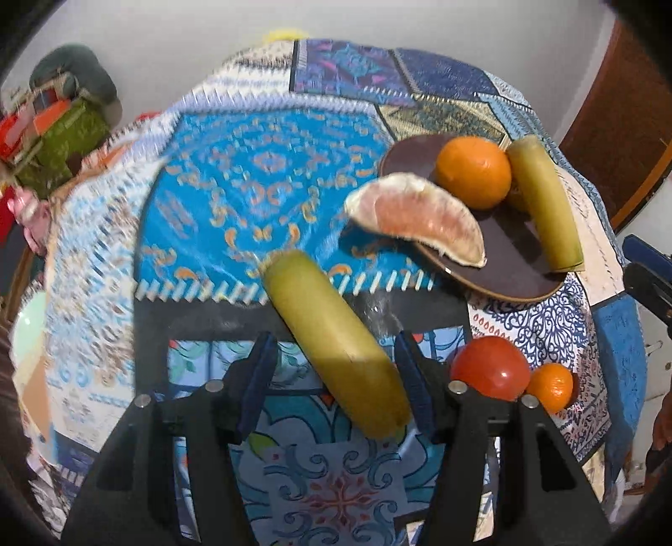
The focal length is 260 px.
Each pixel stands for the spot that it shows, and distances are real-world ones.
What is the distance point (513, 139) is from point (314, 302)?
44.9 cm

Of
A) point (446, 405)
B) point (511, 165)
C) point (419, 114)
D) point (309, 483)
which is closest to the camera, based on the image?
point (446, 405)

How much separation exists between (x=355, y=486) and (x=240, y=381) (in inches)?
3.64

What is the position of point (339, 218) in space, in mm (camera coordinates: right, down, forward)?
(2, -37, 181)

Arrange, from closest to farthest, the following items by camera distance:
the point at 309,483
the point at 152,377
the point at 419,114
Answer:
the point at 309,483 < the point at 152,377 < the point at 419,114

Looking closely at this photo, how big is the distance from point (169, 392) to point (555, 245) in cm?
28.2

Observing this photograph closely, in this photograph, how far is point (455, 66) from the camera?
385 mm

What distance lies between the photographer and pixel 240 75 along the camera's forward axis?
27.9 centimetres

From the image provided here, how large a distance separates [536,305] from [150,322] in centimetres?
28.6

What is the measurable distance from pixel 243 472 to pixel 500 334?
0.600ft

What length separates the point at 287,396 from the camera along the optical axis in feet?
0.416

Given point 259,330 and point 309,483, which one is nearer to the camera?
point 309,483

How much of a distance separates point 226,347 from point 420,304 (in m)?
0.122

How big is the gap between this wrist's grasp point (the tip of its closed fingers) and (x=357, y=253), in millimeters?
62

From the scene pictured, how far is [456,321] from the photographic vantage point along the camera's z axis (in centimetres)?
15.5

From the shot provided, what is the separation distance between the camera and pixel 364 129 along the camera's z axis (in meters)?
0.265

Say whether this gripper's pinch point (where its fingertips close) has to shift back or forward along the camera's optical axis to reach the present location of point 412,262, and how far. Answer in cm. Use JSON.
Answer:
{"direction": "forward", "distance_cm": 3.9}

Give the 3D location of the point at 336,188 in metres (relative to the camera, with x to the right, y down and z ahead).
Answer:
(-0.001, -0.064, 0.194)

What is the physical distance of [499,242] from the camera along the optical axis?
0.610ft

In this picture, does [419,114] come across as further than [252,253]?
Yes

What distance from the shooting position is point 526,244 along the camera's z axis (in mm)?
187

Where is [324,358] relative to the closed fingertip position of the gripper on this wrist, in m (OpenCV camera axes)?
(-0.006, 0.008, -0.011)

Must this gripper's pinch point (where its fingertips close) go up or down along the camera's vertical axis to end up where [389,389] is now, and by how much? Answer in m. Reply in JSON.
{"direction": "down", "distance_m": 0.020}

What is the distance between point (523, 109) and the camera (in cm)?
37.2

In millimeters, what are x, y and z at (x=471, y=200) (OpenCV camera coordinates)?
(105, -55, 177)

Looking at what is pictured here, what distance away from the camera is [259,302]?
15.4 cm

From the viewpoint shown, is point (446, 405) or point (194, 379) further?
point (194, 379)
